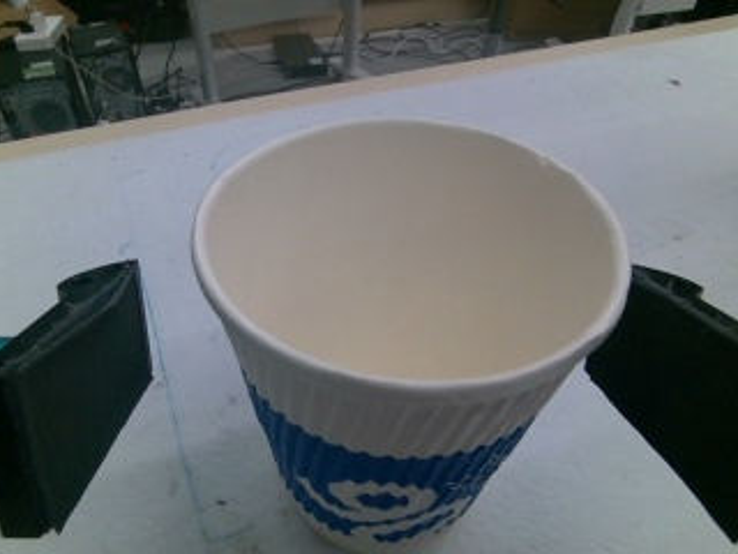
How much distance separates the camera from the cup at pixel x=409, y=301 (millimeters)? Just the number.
126
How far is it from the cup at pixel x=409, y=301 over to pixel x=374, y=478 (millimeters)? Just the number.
47
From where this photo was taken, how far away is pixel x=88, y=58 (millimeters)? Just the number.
1306
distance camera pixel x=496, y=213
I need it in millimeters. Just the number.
108
